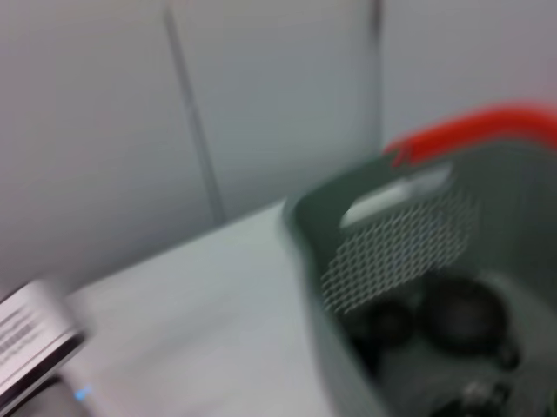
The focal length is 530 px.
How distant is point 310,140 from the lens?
76.6 centimetres

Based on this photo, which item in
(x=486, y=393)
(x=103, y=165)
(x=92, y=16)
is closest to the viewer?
(x=486, y=393)

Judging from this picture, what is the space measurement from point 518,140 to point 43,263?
1.994 feet

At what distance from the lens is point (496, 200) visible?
21.04 inches

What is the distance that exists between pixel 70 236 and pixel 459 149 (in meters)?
0.512

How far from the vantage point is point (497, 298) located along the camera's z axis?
20.43 inches

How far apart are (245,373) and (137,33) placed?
1.287ft

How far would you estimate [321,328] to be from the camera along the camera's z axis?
364mm

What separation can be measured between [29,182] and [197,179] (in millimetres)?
210

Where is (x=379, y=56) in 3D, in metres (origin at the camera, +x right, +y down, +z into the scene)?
(0.127, -0.206, 0.701)

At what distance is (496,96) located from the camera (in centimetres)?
52.8

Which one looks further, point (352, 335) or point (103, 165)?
point (103, 165)

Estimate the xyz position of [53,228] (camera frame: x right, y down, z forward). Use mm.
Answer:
(-304, 23, 701)

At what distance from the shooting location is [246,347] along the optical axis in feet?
1.814

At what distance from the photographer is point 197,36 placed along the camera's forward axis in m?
0.626

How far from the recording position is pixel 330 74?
717mm

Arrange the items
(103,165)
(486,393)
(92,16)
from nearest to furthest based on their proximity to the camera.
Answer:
1. (486,393)
2. (92,16)
3. (103,165)

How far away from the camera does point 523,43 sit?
1.556ft

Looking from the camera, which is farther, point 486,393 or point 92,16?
point 92,16

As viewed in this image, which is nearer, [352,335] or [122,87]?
[352,335]

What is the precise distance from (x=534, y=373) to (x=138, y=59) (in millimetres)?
533

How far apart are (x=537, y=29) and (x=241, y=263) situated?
1.308ft

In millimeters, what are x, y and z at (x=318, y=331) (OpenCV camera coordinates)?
(24, 83, 364)
